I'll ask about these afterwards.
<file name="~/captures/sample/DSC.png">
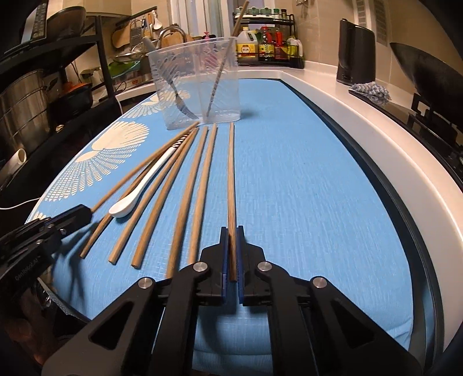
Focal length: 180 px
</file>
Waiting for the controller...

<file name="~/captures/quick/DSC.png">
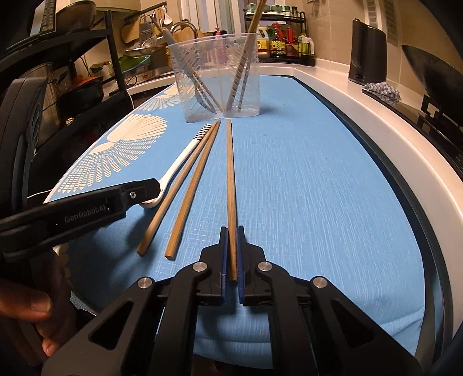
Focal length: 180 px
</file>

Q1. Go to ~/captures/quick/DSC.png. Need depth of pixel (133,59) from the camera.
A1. 83.7 cm

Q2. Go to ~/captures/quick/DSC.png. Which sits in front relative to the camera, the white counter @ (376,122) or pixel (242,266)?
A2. pixel (242,266)

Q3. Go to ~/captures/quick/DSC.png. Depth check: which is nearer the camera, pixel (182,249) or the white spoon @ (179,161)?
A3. pixel (182,249)

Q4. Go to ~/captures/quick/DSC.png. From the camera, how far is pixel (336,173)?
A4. 17.4 cm

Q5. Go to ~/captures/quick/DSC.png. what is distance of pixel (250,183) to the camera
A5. 17.2 cm

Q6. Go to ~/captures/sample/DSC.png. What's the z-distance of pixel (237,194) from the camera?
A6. 16.7 cm

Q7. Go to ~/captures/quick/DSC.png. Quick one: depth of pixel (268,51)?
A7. 84.2 cm

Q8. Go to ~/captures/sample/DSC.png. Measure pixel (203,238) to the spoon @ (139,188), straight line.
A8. 9.8 cm

